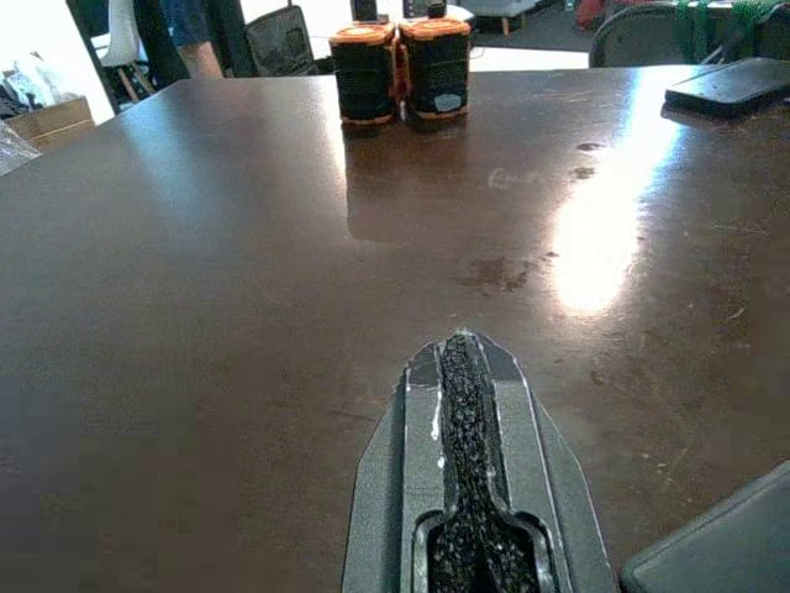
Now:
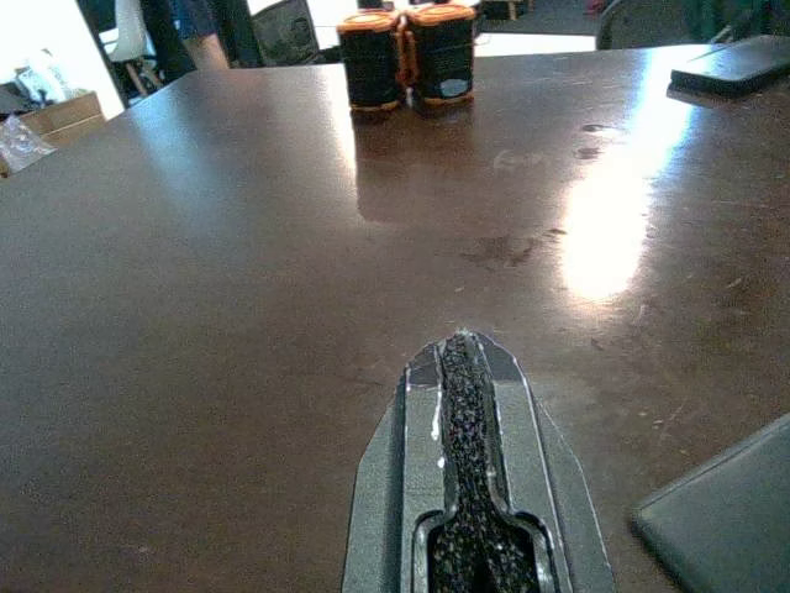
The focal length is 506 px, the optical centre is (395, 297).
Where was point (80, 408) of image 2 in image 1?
[46, 440]
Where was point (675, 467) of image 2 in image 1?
[681, 517]
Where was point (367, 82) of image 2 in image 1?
[359, 95]
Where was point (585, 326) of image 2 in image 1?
[584, 358]
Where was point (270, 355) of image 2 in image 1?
[252, 384]
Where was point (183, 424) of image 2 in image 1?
[156, 460]
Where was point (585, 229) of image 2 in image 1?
[581, 251]
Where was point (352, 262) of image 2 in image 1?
[341, 284]
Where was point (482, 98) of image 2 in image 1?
[476, 114]
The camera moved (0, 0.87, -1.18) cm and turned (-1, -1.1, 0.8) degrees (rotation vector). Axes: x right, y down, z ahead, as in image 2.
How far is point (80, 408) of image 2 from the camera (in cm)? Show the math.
In image 1: (46, 440)
Lens distortion: small
Without the rotation = (46, 440) rotated by (1, 1.1, -0.8) degrees = (64, 433)
Parallax in y = 433 - 408 = 25 px
Pixels from centre = 433 - 297 = 136 px
Depth = (focal length · move down - pixels from centre · move ahead) / parallax = (506 · 0.87 - 136 · (-1.18)) / 25 = (440.22 - (-160.48)) / 25 = 600.7 / 25 = 24.0 cm
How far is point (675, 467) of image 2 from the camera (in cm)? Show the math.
In image 1: (681, 517)
Lens distortion: small
Without the rotation = (681, 517) rotated by (1, 1.1, -0.8) degrees = (695, 505)
Parallax in y = 505 - 467 = 38 px
Pixels from centre = 505 - 297 = 208 px
Depth = (focal length · move down - pixels from centre · move ahead) / parallax = (506 · 0.87 - 208 · (-1.18)) / 38 = (440.22 - (-245.44)) / 38 = 685.66 / 38 = 18.0 cm
